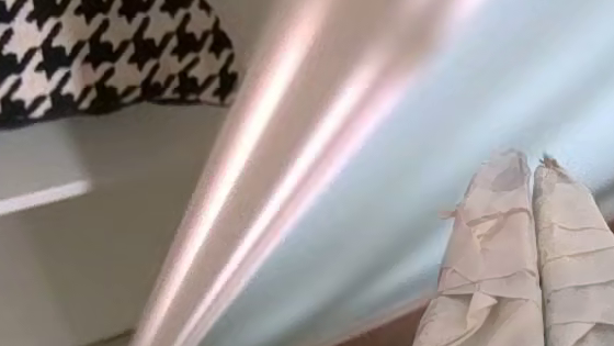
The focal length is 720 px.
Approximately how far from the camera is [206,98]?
41.3cm

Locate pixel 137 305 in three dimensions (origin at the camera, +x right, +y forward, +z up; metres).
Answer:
(-0.194, 0.898, -0.159)

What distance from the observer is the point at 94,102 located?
0.383 meters

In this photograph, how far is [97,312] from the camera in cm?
88.5

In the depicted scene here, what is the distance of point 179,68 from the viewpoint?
1.305 feet

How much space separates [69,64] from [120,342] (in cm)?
57.1

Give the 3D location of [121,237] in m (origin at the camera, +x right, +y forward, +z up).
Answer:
(-0.219, 0.932, -0.081)

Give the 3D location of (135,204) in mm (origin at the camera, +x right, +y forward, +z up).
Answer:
(-206, 953, -41)

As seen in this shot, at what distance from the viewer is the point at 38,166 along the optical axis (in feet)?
1.423

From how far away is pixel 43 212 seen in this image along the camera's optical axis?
915mm

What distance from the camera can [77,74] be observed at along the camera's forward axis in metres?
0.375

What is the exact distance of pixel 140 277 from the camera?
916 mm

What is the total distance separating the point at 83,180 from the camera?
440mm
